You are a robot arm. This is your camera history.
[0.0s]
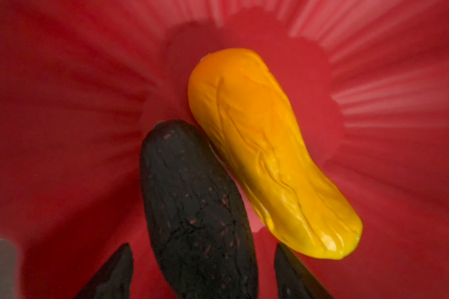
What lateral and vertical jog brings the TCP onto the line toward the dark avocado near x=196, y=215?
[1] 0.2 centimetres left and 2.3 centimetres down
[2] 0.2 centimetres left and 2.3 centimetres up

2

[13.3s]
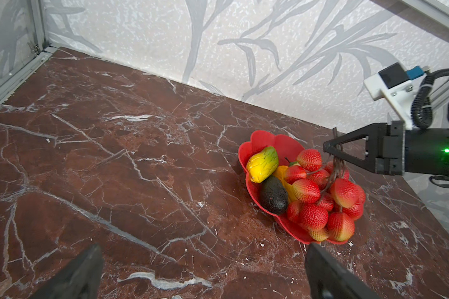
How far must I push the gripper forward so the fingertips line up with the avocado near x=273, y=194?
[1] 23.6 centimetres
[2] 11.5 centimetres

1

